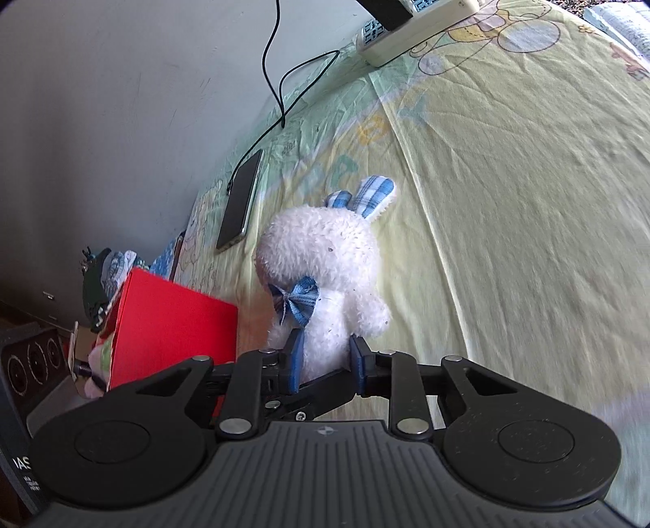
Prompt: Along the viewing direction, how far away is the spot at pixel <532, 129>?
Response: 5.9 inches

Prompt: depth of the tabletop @ <528, 202>
Response: 5.6 inches

Prompt: which one is more distant the spot at pixel <459, 397> or the spot at pixel <256, 321>
Response: the spot at pixel <256, 321>

Prompt: Less than 7 inches between the lens and the red box @ <170, 325>?
Response: nope

Prompt: Which one is farther, camera-wise: the spot at pixel <176, 202> or the spot at pixel <136, 165>?
Response: the spot at pixel <176, 202>

